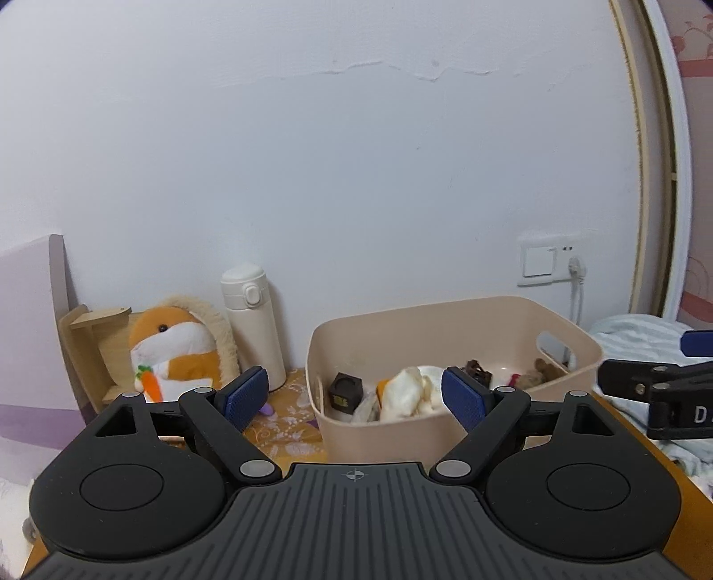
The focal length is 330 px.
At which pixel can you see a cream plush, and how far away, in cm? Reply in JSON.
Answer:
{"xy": [408, 393], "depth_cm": 24.3}

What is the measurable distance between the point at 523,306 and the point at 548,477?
40.6 cm

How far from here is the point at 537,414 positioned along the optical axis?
8.6 centimetres

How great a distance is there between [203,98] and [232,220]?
7.54 inches

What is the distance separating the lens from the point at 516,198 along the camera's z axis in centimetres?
49.6

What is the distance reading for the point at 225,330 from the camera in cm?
36.0

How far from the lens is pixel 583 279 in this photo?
0.56 metres

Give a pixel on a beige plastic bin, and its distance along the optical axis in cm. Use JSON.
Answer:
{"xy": [446, 308], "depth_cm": 42.4}

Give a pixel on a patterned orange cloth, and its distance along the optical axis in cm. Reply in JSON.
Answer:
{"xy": [284, 424], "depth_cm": 39.8}

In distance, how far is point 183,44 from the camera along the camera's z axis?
13.65 inches

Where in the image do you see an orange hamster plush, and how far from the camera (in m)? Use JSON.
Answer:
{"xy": [173, 352], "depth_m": 0.328}

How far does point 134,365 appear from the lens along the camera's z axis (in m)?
0.32

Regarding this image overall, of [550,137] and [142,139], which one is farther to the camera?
[550,137]

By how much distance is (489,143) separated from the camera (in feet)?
1.51

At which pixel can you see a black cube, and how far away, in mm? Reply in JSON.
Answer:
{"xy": [343, 393], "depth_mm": 386}

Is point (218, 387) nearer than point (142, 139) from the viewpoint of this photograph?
Yes

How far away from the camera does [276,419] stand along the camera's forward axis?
40.8 cm

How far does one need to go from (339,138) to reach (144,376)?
1.306 ft

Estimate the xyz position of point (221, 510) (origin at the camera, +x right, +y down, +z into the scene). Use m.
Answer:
(-0.024, 0.040, 0.048)

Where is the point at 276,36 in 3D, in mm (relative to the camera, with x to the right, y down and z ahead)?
(-114, -373, 368)

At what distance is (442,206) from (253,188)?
0.28 metres

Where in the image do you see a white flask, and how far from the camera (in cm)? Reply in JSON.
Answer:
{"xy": [252, 326], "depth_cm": 42.7}

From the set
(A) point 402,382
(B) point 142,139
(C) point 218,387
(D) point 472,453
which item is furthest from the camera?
(B) point 142,139
